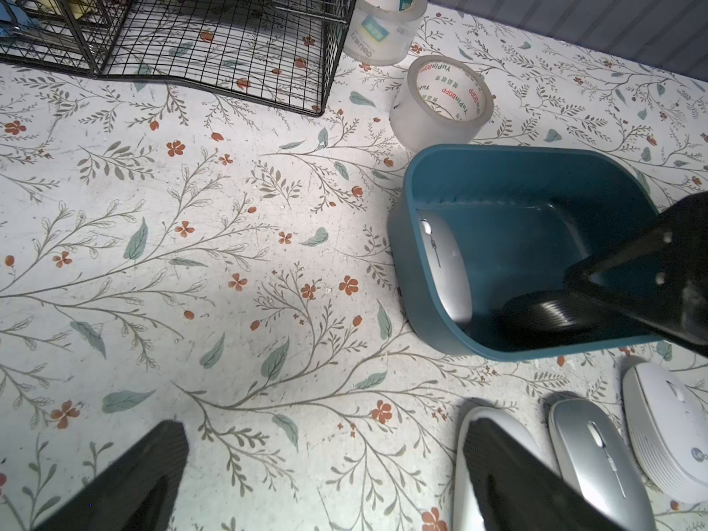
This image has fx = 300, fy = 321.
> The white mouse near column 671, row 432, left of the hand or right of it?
Right.
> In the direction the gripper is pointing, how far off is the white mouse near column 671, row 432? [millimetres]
92 millimetres.
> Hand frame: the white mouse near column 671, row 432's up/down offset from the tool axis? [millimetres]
Down 130 millimetres.
